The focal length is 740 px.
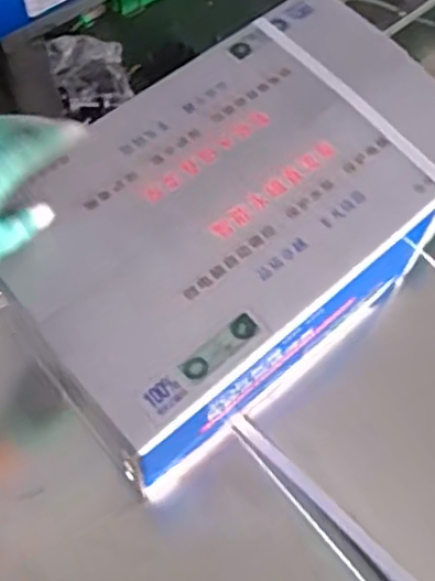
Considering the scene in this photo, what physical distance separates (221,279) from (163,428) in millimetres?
114

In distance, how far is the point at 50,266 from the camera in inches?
21.14

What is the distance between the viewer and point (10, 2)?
735 mm

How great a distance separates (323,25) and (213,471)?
407mm

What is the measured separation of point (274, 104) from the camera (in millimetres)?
604

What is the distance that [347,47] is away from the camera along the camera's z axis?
62.9 centimetres

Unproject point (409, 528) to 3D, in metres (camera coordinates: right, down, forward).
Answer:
(0.166, 0.204, 0.647)

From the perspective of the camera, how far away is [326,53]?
2.072ft

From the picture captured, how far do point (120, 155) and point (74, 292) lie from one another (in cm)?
12.1

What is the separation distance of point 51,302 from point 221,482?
0.246 meters

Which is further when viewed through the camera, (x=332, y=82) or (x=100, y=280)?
(x=332, y=82)

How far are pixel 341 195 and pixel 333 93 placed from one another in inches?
3.85

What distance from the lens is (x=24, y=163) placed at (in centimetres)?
49.7

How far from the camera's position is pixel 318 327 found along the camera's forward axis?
607 mm

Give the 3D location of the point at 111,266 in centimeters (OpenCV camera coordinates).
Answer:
(-7.7, -1.9, 54.0)

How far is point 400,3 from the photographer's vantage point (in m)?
1.763

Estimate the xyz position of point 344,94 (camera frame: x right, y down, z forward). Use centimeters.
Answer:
(10.6, -16.5, 61.0)

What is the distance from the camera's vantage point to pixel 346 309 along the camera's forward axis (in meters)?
0.627

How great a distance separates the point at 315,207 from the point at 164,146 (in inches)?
5.09
